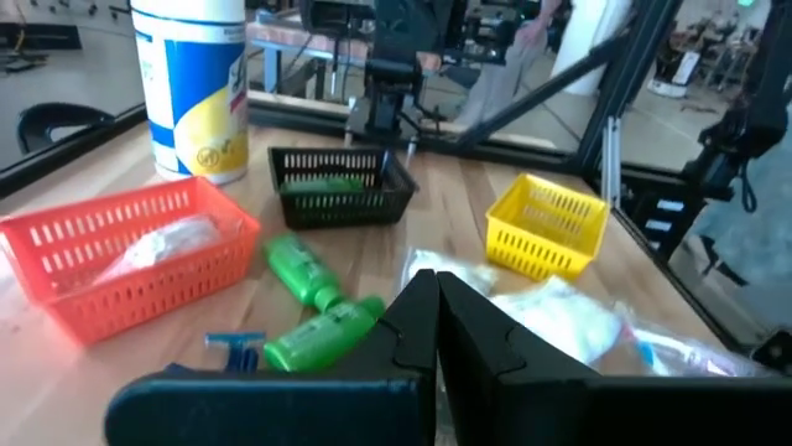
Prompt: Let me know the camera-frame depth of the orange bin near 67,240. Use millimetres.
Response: 320 mm

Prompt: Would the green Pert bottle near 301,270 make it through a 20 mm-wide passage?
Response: No

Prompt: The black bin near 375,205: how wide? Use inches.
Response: 6.2 in

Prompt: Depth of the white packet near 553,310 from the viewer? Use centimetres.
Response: 33.7 cm

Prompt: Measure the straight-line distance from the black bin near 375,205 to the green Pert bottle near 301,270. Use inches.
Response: 5.3 in

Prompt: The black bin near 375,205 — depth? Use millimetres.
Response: 452 mm

